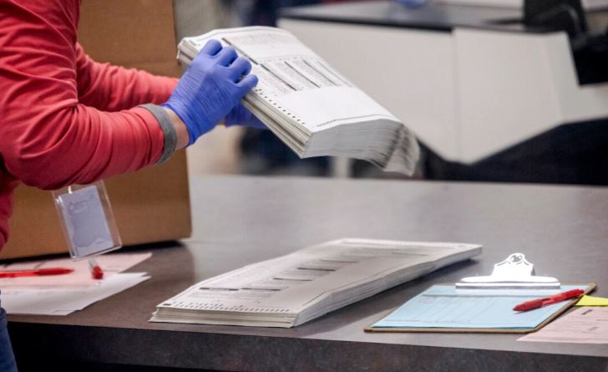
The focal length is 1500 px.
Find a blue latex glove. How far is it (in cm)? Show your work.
Pixel: (210, 88)
Endpoints: (188, 144), (235, 51)
Apparent span = sqrt((235 - 188)^2 + (144 - 51)^2) = 104 px
Real span: about 12.3 cm
Distance = focal length * real span / apparent span = 1500 * 12.3 / 104 = 177.4 cm
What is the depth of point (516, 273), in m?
1.75
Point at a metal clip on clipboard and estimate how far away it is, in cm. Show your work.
Pixel: (510, 277)
Endpoints: (456, 283), (554, 277)
Apparent span = sqrt((554 - 456)^2 + (283 - 277)^2) = 98 px
Real span: about 11.5 cm
Distance = focal length * real span / apparent span = 1500 * 11.5 / 98 = 176.0 cm
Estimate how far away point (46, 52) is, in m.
1.63
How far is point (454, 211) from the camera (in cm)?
223.9
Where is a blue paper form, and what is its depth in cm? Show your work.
Pixel: (472, 308)
Endpoints: (372, 327), (587, 287)
Apparent span = sqrt((587 - 372)^2 + (327 - 287)^2) = 219 px
Real span: about 24.3 cm
Distance = focal length * real span / apparent span = 1500 * 24.3 / 219 = 166.4 cm
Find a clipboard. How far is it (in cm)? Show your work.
Pixel: (489, 329)
Endpoints: (364, 329), (596, 286)
Apparent span = sqrt((596 - 364)^2 + (329 - 286)^2) = 236 px
Real span: about 25.8 cm
Distance = focal length * real span / apparent span = 1500 * 25.8 / 236 = 164.0 cm
